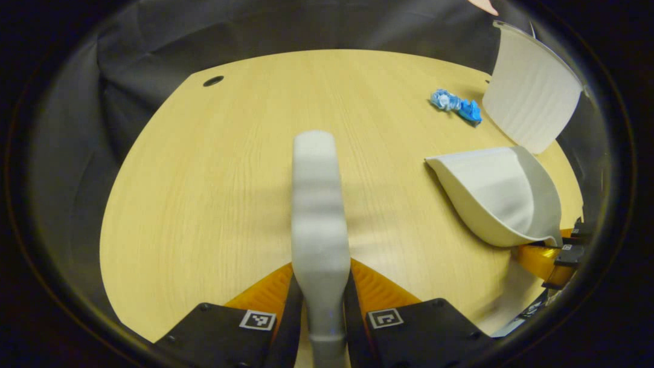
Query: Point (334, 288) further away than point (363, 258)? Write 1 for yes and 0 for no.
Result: 0
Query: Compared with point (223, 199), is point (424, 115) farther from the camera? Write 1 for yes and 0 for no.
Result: 1
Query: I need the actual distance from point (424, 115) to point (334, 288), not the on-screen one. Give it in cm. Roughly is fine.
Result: 30 centimeters.
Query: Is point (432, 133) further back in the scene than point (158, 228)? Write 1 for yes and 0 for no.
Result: 1
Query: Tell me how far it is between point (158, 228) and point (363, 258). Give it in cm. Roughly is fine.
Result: 23 centimeters.
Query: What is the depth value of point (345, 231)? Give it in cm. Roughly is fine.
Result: 12 centimeters.
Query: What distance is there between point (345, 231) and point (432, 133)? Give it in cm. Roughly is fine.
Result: 22 centimeters.
